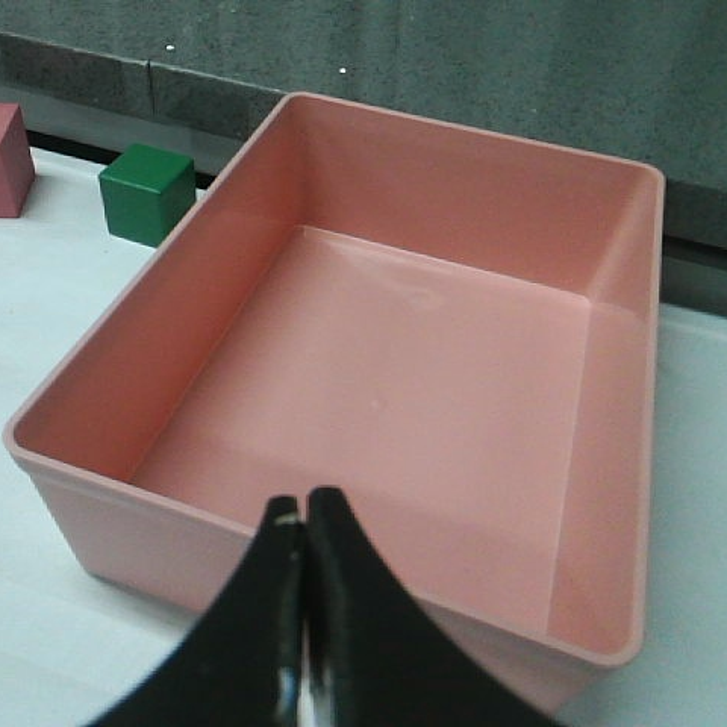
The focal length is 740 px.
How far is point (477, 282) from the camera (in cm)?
51.9
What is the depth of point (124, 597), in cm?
35.0
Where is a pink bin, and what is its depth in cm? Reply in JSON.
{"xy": [399, 311], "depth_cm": 49.5}
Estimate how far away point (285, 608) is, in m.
0.08
